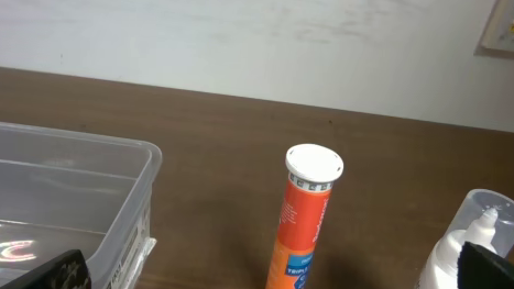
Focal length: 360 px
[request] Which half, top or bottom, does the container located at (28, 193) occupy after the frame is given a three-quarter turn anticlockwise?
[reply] top
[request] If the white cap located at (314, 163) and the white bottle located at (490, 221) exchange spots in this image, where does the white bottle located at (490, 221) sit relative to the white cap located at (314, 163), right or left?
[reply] left
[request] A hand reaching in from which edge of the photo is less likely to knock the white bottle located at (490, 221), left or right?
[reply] left
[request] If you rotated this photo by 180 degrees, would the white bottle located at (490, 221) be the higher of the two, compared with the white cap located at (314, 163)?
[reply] yes
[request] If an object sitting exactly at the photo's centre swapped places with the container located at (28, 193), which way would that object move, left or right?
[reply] left
